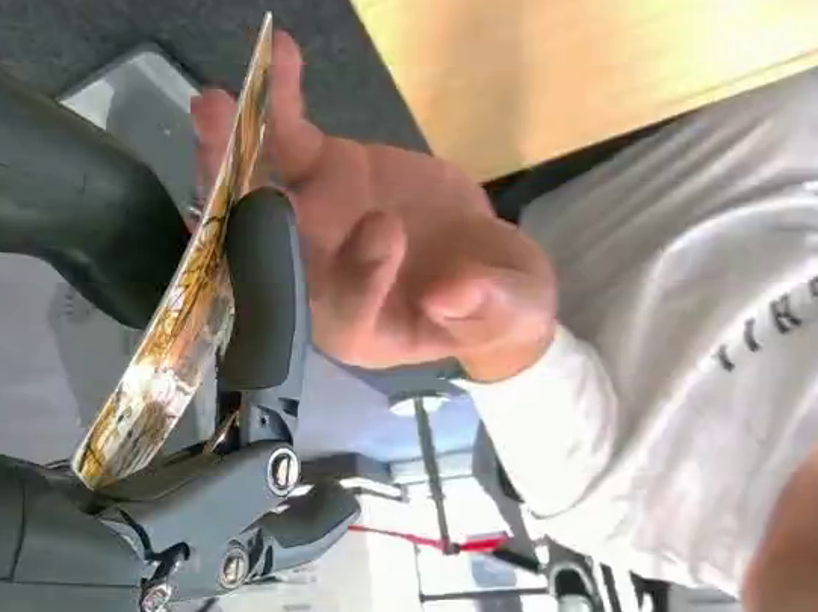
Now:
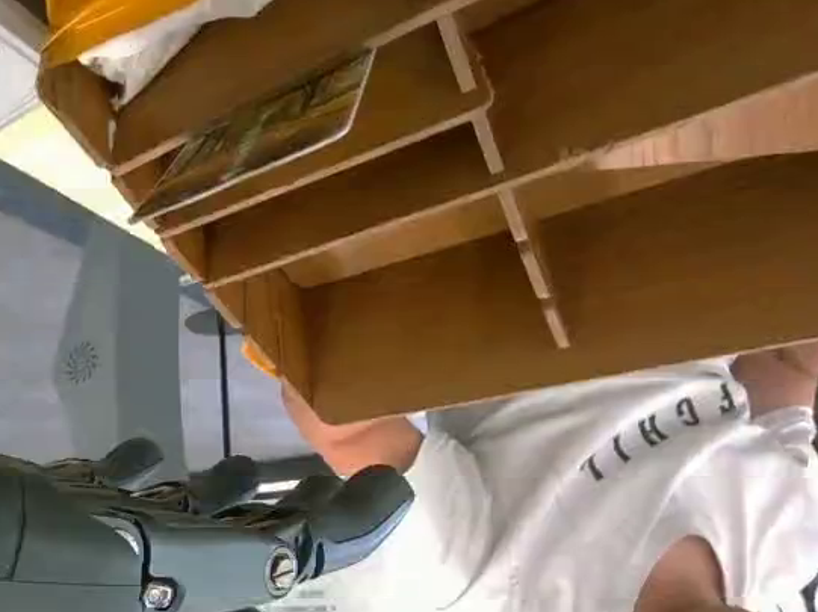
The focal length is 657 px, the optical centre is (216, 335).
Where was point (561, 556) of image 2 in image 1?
[690, 458]
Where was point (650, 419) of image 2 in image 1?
[783, 300]
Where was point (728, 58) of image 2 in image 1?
out of view
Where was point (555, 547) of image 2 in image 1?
[680, 448]
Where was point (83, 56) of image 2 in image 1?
out of view
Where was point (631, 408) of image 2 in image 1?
[762, 290]
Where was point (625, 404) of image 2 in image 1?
[755, 285]
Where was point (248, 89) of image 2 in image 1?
out of view
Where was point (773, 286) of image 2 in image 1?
out of view
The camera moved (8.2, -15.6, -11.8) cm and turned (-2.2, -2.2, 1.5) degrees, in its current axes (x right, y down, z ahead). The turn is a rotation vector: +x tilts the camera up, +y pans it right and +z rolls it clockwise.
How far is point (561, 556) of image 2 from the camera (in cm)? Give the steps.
In image 1: (690, 458)
Lens distortion: small
Corrected for the turn = (690, 458) rotated by (2.2, 2.2, -1.5) degrees = (729, 422)
Parallax in x = 729 - 561 = 168 px
Pixels from centre = 729 - 216 = 513 px
Depth = (focal length * move right - pixels from centre * move ahead) / parallax = (657 * 8.2 - 513 * (-11.8)) / 168 = (5387.4 - (-6053.4)) / 168 = 11440.8 / 168 = 68.1 cm
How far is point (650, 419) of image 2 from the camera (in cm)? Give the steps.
In image 1: (783, 300)
Lens distortion: too large to triangulate
Estimated depth ~ 70.6 cm
